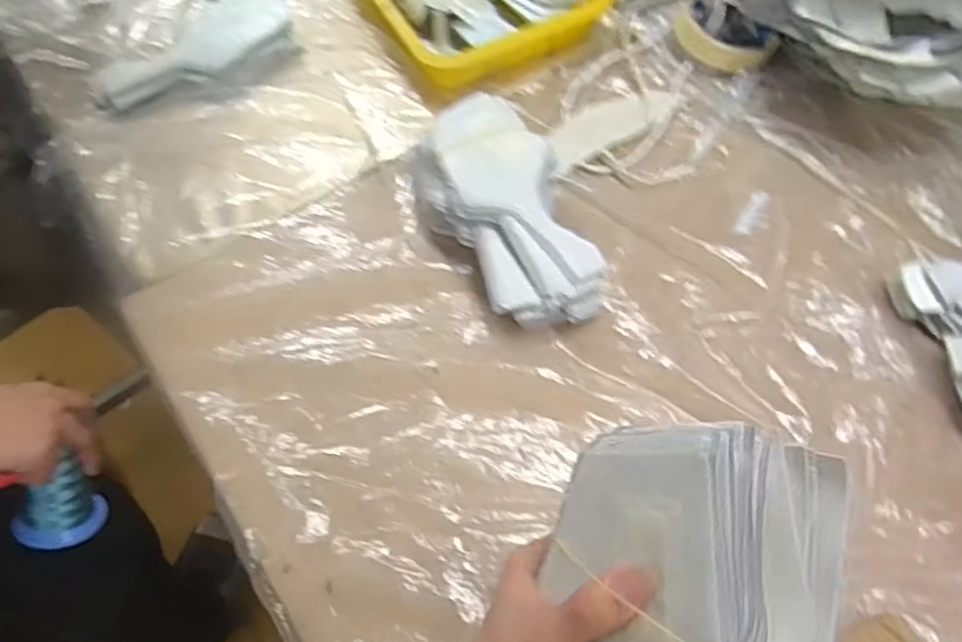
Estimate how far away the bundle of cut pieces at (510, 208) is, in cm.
54.9
